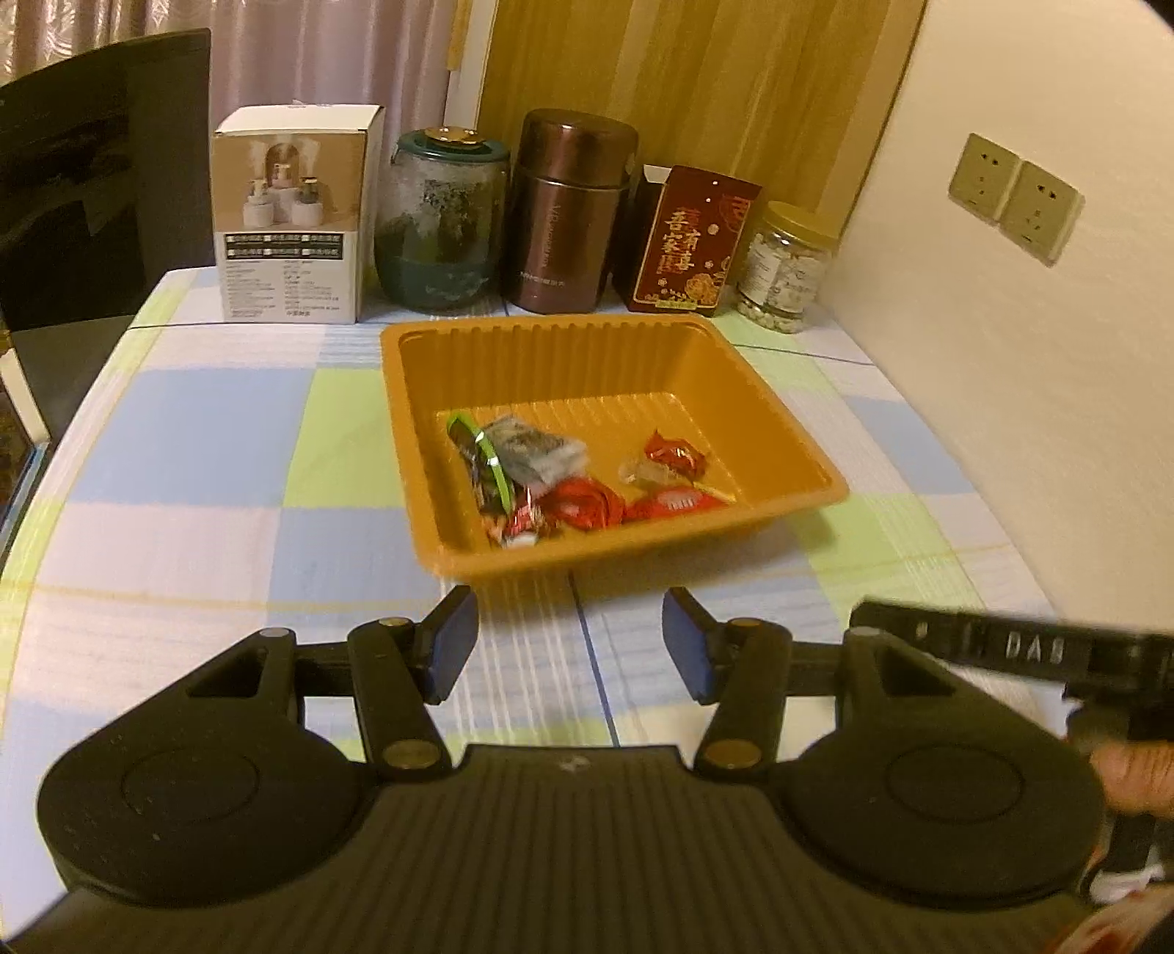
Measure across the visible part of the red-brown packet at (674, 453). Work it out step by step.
Physical size ≈ 4.8 cm
Edges: (648, 440), (704, 468)
Size in the image = √((704 − 648)² + (468 − 440)²) = 63 px
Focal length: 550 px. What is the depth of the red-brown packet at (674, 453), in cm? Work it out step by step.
Distance from the camera = focal length × physical size / size in the image = 550 × 4.8 / 63 = 41.9 cm
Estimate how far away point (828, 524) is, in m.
0.404
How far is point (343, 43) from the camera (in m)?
0.924
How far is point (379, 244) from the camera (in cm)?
45.7
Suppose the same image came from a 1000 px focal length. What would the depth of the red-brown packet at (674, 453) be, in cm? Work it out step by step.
Distance from the camera = focal length × physical size / size in the image = 1000 × 4.8 / 63 = 76.2 cm
